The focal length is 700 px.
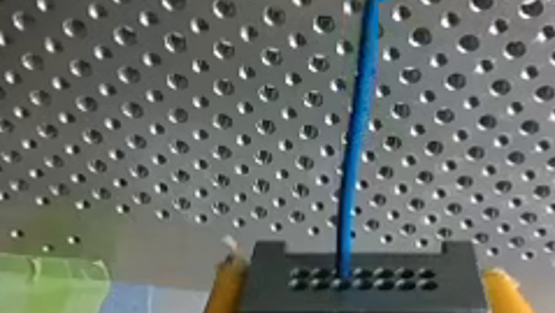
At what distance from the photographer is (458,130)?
32.5 centimetres

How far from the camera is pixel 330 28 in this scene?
292 mm

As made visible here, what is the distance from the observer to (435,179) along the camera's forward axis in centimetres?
34.3

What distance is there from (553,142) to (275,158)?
5.26 inches

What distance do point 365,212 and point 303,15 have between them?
0.122 metres

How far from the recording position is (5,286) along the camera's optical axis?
0.435 metres

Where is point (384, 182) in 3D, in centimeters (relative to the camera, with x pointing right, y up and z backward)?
(5.4, -1.3, -34.9)

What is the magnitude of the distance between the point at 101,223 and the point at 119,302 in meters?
0.168

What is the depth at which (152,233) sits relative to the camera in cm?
39.4

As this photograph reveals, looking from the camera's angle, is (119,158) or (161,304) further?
(161,304)

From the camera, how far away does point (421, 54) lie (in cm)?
29.3

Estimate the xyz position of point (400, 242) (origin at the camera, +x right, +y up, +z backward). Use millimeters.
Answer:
(68, -47, -380)

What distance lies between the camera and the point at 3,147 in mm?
357

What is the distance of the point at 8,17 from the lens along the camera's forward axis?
11.96 inches

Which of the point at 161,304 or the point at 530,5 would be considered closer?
the point at 530,5

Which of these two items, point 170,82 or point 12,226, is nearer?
point 170,82

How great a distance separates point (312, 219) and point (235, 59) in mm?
107

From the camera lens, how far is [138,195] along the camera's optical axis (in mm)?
377

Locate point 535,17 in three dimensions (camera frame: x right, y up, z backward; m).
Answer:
(0.104, 0.056, -0.275)

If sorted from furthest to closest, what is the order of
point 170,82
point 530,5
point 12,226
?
point 12,226, point 170,82, point 530,5

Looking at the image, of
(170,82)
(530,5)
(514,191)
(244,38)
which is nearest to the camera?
(530,5)

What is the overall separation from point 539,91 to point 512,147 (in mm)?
32

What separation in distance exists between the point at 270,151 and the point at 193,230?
0.077 m
